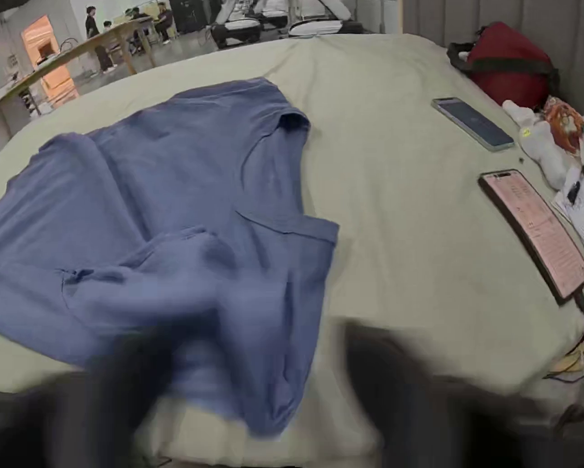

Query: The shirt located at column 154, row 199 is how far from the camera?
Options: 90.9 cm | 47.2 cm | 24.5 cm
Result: 24.5 cm
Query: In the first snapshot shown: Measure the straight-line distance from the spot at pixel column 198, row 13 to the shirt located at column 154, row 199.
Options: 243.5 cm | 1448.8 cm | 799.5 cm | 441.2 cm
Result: 799.5 cm
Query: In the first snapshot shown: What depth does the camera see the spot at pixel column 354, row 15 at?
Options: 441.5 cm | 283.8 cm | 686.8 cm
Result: 283.8 cm
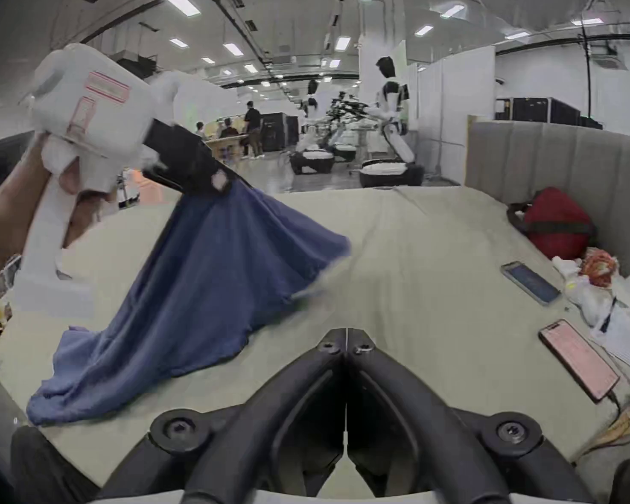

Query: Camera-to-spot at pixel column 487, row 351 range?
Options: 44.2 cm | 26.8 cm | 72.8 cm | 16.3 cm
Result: 26.8 cm
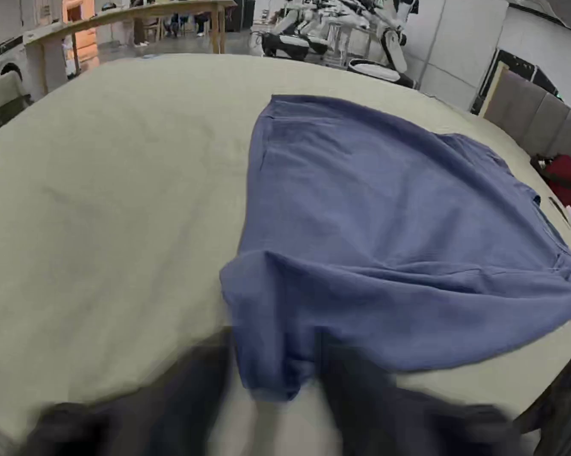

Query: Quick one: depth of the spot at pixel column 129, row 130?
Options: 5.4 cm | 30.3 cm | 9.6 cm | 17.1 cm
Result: 30.3 cm
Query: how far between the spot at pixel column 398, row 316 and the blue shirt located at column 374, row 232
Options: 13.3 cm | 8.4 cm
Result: 8.4 cm
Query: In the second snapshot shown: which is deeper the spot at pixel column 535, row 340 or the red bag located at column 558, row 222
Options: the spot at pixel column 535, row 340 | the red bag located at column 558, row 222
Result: the red bag located at column 558, row 222
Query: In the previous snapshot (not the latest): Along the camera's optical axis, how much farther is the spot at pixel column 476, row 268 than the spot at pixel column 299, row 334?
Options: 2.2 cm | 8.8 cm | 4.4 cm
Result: 8.8 cm
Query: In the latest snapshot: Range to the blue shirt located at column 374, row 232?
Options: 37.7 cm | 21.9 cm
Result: 21.9 cm
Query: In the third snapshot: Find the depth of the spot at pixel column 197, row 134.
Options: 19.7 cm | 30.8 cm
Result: 30.8 cm
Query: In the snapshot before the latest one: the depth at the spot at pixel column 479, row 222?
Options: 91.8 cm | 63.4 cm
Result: 63.4 cm
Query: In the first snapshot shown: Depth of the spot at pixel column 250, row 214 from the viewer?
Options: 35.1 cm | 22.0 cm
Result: 22.0 cm
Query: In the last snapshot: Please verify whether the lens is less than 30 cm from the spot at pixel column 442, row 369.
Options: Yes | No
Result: Yes
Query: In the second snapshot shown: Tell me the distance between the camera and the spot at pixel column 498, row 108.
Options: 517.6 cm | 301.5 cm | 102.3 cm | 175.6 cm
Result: 301.5 cm
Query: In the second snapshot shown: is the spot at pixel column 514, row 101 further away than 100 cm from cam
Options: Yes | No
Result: Yes
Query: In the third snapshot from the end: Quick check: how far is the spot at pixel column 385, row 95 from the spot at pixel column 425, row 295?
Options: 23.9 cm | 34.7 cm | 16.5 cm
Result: 34.7 cm
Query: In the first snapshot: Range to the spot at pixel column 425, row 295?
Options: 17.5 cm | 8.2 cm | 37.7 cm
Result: 17.5 cm
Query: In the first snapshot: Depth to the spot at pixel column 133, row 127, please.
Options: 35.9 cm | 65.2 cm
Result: 35.9 cm
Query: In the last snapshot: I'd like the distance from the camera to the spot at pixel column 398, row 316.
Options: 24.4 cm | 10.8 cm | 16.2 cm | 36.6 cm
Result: 16.2 cm
